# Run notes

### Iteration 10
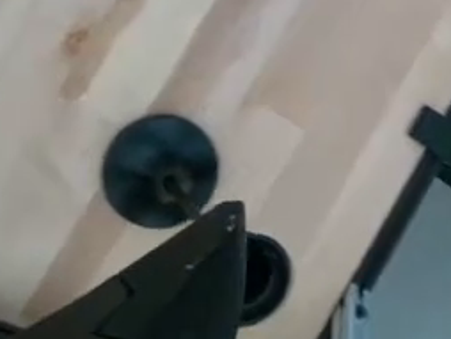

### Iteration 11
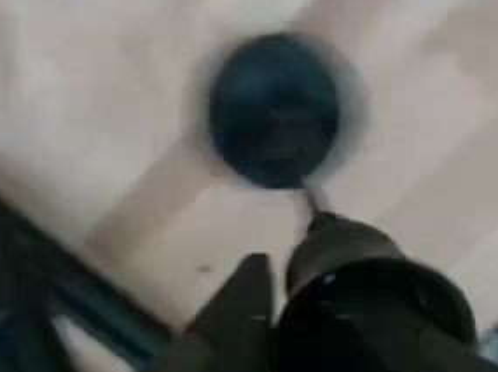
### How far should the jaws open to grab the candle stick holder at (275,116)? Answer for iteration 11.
5.8 cm

